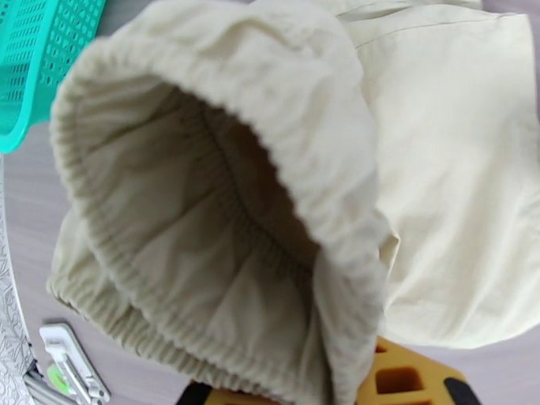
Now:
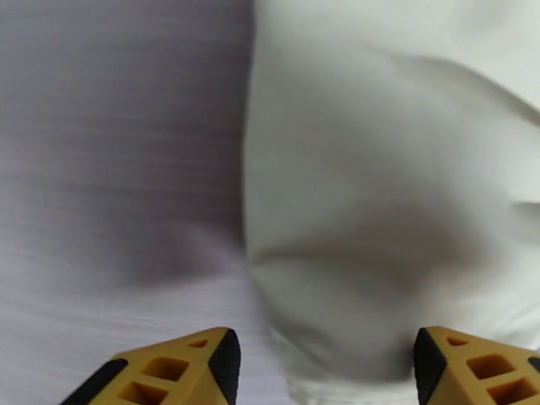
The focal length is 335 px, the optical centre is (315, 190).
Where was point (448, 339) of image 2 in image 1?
on the gripper
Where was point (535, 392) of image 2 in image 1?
on the gripper
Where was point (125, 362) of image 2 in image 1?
on the gripper
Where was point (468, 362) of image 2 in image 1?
on the gripper
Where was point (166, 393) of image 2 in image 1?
on the gripper
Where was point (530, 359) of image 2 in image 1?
on the gripper
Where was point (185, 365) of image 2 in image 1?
on the gripper
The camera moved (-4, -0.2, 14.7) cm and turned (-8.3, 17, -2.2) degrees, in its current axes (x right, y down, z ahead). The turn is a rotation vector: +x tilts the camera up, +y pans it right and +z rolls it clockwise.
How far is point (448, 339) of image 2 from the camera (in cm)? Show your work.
In image 1: it moves with the camera, so can't triangulate
Estimated depth ≈ 7.8 cm
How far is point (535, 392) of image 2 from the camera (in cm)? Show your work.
In image 1: it moves with the camera, so can't triangulate
Estimated depth ≈ 4.7 cm
